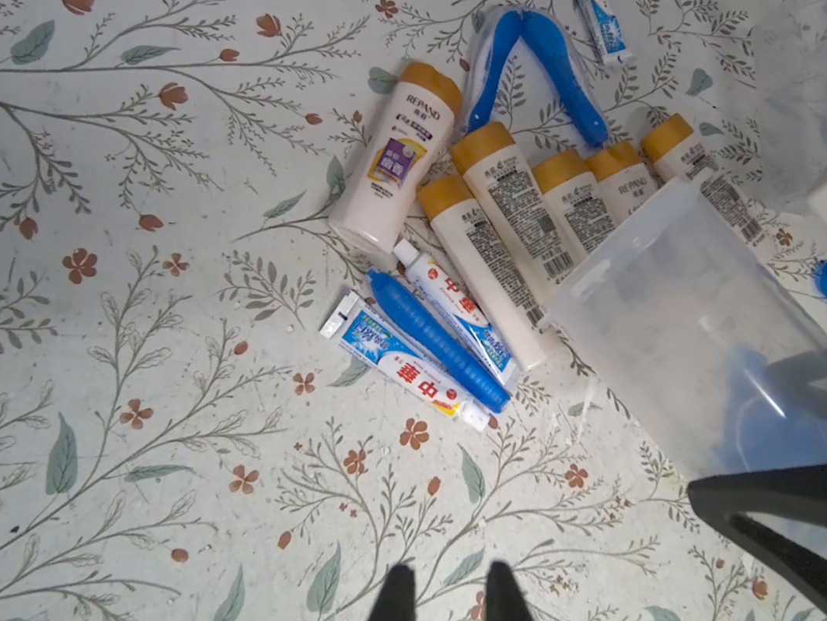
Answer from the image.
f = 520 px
Question: How far forward, along the gripper's axis, is the folded blue toothbrush from the tips of the jaws?
Answer: About 0.190 meters along the axis.

Question: Work out how far left or right the folded blue toothbrush is from the claw.
Answer: 0.002 meters left, approximately.

